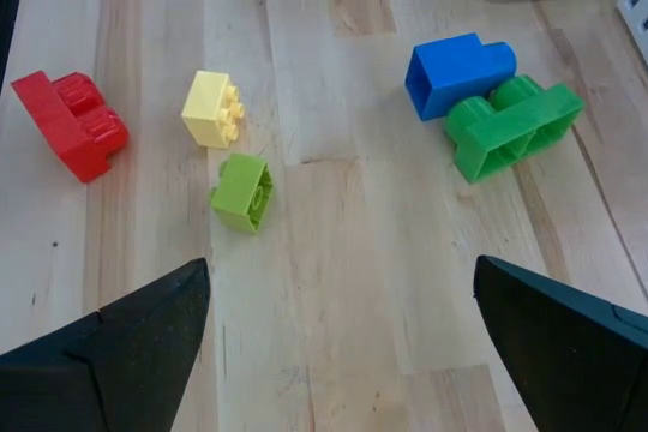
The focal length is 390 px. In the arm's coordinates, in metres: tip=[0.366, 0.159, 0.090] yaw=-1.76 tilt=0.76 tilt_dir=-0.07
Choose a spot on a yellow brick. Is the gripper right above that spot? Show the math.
Yellow brick: pixel (214, 109)
Where the gripper would land: (357, 323)
Gap right in the picture ≈ -0.074 m
Gap up in the picture ≈ 0.109 m
Picture right, in the arm's axes = (cos(yaw), sin(yaw)) = (cos(-1.76), sin(-1.76)) = (-0.188, -0.982)
Picture up, in the arm's axes = (-sin(yaw), cos(yaw)) = (0.982, -0.188)
Move = gap right · picture right + gap up · picture up = -0.074 · (-0.188, -0.982) + 0.109 · (0.982, -0.188) = (0.121, 0.052) m
Goal = tip + move = (0.366, 0.159) + (0.121, 0.052) = (0.487, 0.211) m
Length of the move = √(0.121² + 0.052²) = 0.132 m
Lined up (within 0.02 m)? 0.132 ≥ 0.02, so no
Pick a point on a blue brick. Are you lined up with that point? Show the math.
Blue brick: pixel (459, 67)
Where the gripper would land: (357, 323)
Gap right in the picture ≈ 0.062 m
Gap up in the picture ≈ 0.134 m
Picture right, in the arm's axes = (cos(yaw), sin(yaw)) = (cos(-1.76), sin(-1.76)) = (-0.188, -0.982)
Picture up, in the arm's axes = (-sin(yaw), cos(yaw)) = (0.982, -0.188)
Move = gap right · picture right + gap up · picture up = 0.062 · (-0.188, -0.982) + 0.134 · (0.982, -0.188) = (0.120, -0.086) m
Goal = tip + move = (0.366, 0.159) + (0.120, -0.086) = (0.486, 0.073) m
Length of the move = √(0.120² + (-0.086)²) = 0.148 m
Lined up (within 0.02 m)? 0.148 ≥ 0.02, so no
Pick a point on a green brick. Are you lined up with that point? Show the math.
Green brick: pixel (240, 196)
Where the gripper would land: (357, 323)
Gap right in the picture ≈ -0.056 m
Gap up in the picture ≈ 0.058 m
Picture right, in the arm's axes = (cos(yaw), sin(yaw)) = (cos(-1.76), sin(-1.76)) = (-0.188, -0.982)
Picture up, in the arm's axes = (-sin(yaw), cos(yaw)) = (0.982, -0.188)
Move = gap right · picture right + gap up · picture up = -0.056 · (-0.188, -0.982) + 0.058 · (0.982, -0.188) = (0.067, 0.044) m
Goal = tip + move = (0.366, 0.159) + (0.067, 0.044) = (0.433, 0.203) m
Length of the move = √(0.067² + 0.044²) = 0.080 m
Lined up (within 0.02 m)? 0.080 ≥ 0.02, so no
